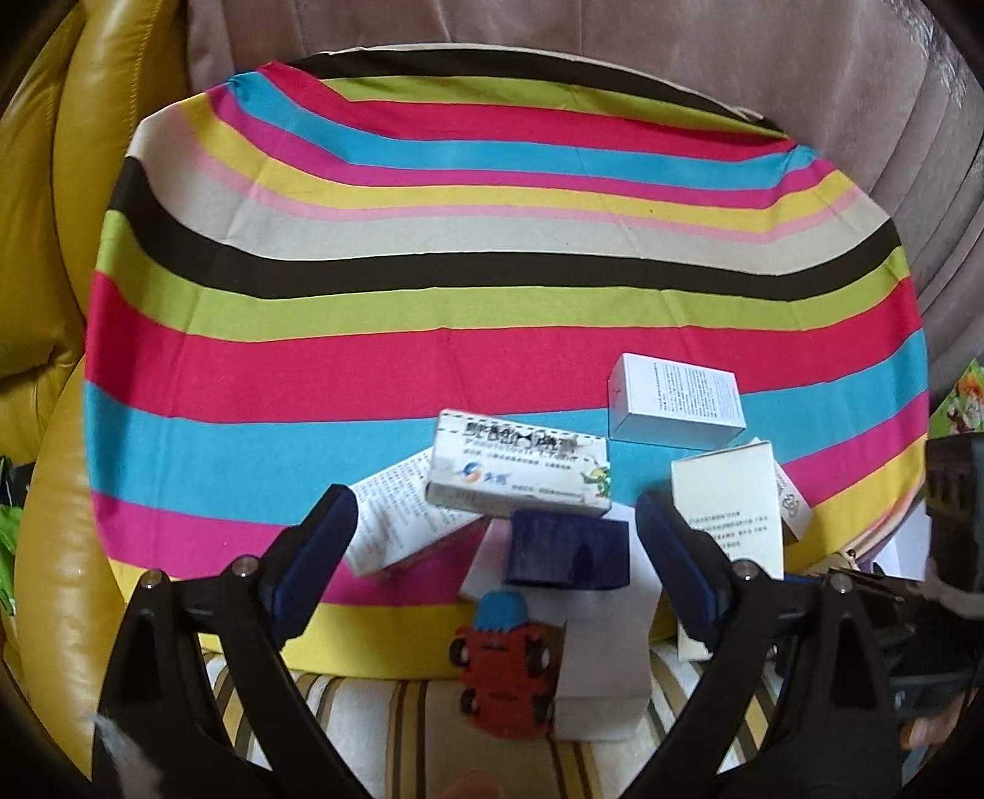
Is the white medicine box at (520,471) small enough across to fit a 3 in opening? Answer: yep
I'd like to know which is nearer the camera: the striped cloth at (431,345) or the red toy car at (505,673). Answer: red toy car
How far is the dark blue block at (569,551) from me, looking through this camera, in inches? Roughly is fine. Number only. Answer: 5
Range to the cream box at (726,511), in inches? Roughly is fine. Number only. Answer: 5
